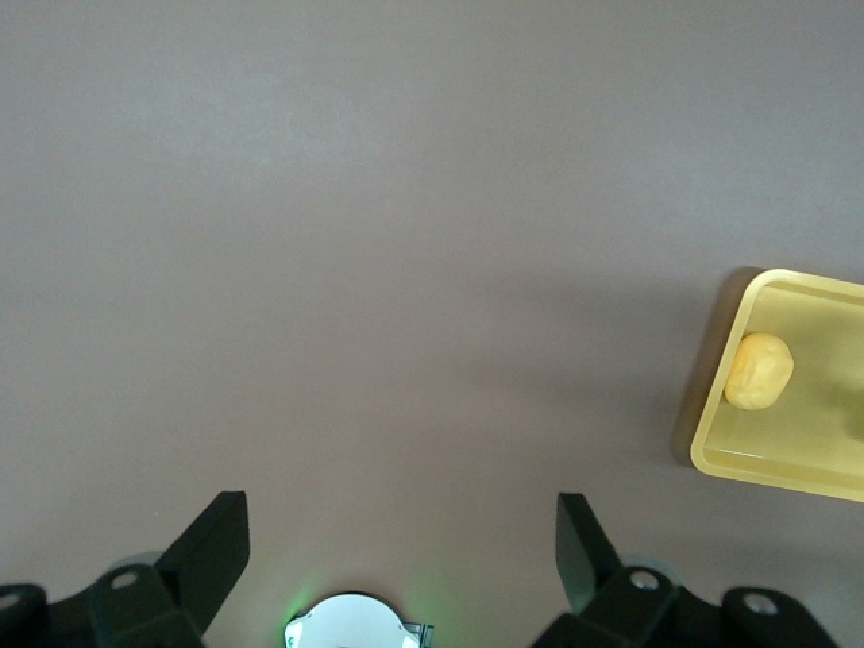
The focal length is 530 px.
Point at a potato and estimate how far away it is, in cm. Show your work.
Location: (763, 363)
Edges: (748, 409), (773, 335)
Span in the image = √((773 − 748)² + (409 − 335)²) = 78 px
Actual span ≈ 9.2 cm
Distance from the camera = focal length × actual span ÷ span in the image = 530 × 9.2 ÷ 78 = 62.5 cm
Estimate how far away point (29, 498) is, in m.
0.689
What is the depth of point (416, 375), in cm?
64.3
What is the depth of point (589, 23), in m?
0.547
